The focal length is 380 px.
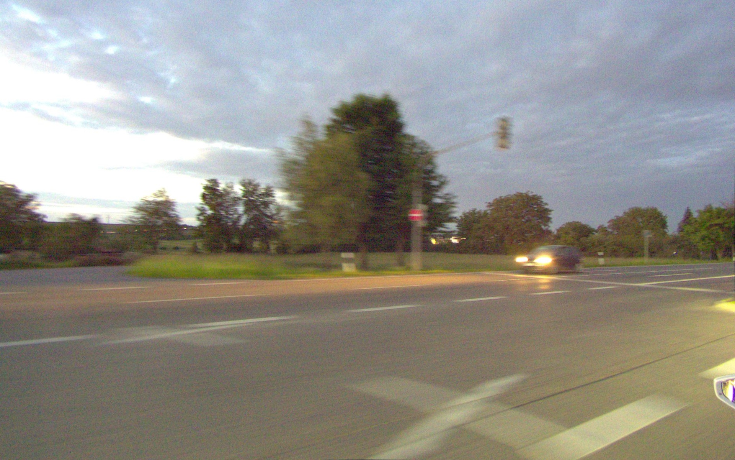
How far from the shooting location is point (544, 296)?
10093 mm

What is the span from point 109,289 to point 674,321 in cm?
1374

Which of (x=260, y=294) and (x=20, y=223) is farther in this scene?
(x=20, y=223)

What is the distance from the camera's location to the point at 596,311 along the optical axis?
7849mm

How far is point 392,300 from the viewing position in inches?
354

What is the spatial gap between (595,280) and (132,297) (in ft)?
52.7

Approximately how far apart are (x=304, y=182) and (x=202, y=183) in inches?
2169

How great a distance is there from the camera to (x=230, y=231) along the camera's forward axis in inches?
2663

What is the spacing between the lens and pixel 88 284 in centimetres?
1216

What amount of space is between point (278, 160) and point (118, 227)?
49.4 m

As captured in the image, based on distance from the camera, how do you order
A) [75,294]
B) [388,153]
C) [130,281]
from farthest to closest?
[388,153] > [130,281] > [75,294]

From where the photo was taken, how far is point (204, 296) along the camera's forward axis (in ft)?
31.3

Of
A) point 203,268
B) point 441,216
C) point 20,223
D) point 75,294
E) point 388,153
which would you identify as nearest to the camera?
point 75,294

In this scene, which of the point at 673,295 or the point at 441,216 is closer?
the point at 673,295

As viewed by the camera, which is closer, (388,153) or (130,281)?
(130,281)

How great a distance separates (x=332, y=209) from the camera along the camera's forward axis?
20.4 meters

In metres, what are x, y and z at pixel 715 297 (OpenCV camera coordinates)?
(9.13, 1.63, 9.96)

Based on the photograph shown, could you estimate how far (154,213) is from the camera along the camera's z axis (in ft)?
197

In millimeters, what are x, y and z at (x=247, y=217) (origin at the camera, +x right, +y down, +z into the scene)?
(-23295, -2864, 71338)

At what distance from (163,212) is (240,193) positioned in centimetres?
1529

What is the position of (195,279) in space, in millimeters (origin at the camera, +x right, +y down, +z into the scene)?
(-6613, 1692, 14272)

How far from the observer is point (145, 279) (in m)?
14.4

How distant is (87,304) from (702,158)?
49.2ft
